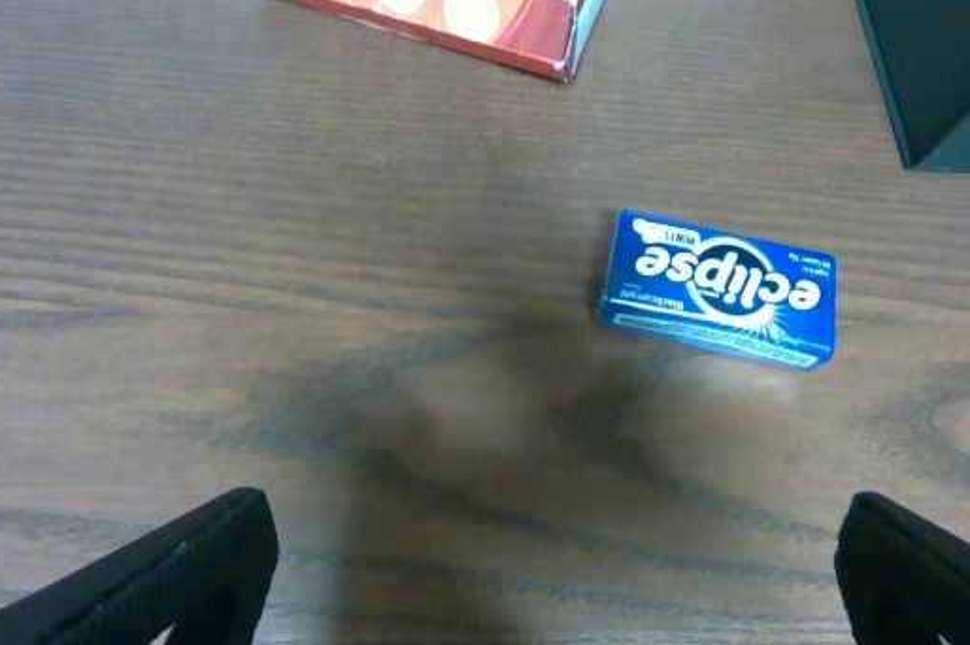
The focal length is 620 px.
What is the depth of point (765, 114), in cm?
25.9
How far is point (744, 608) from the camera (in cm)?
18.2
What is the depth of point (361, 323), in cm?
20.8
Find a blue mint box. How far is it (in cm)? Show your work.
Position in the image: (725, 293)
Edge pixels: (609, 266), (834, 316)
Span in pixels = sqrt((834 - 609)^2 + (316 - 266)^2) = 230 px
True span: about 7.5 cm
Distance from the camera = focal length * true span / span in pixels = 620 * 7.5 / 230 = 20.2 cm
